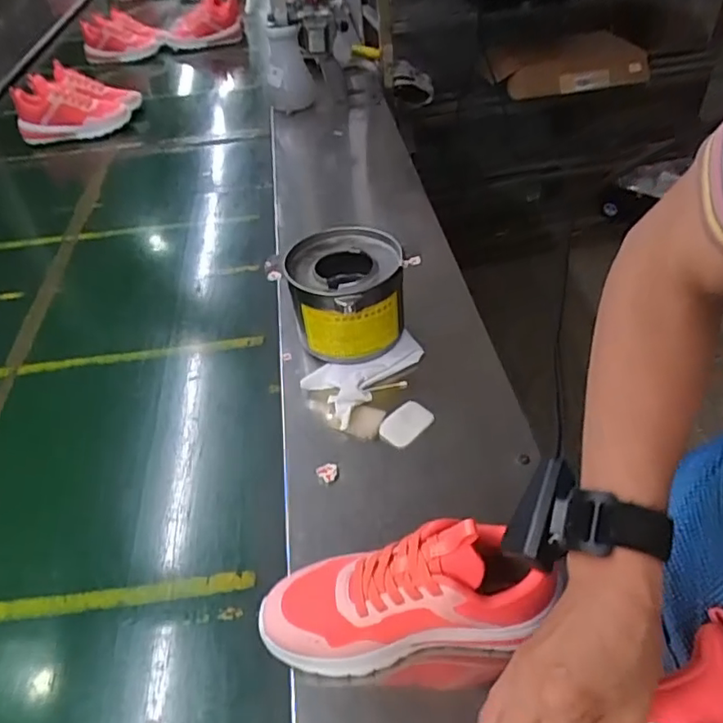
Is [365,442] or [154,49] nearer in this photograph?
[365,442]

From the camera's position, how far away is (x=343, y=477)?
1.938ft

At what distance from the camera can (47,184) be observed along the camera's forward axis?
1342mm

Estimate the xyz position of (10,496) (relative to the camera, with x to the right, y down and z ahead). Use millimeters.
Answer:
(-403, 154, 658)

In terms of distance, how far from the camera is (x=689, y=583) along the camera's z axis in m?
0.36

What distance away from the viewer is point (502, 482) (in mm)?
584

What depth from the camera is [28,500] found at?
26.07 inches

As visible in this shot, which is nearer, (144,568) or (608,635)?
(608,635)

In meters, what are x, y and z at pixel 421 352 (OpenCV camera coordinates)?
(0.074, -0.011, 0.701)

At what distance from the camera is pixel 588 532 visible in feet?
1.05

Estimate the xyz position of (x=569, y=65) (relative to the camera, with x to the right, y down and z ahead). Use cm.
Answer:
(58.4, -83.0, 160.9)

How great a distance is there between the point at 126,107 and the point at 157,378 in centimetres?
92.2

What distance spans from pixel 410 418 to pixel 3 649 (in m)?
0.44

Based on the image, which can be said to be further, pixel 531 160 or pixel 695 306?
pixel 531 160

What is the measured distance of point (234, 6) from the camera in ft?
6.37

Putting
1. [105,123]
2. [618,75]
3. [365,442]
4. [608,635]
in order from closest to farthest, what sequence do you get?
1. [608,635]
2. [365,442]
3. [105,123]
4. [618,75]

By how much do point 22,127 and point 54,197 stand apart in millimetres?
160

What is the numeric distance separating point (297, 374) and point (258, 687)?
0.34 meters

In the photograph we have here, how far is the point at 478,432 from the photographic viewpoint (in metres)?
0.63

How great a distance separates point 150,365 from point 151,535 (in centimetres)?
22.9

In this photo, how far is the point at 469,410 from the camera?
652 mm

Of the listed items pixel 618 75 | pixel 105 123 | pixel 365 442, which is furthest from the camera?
pixel 618 75

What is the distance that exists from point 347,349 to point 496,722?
43.7 centimetres
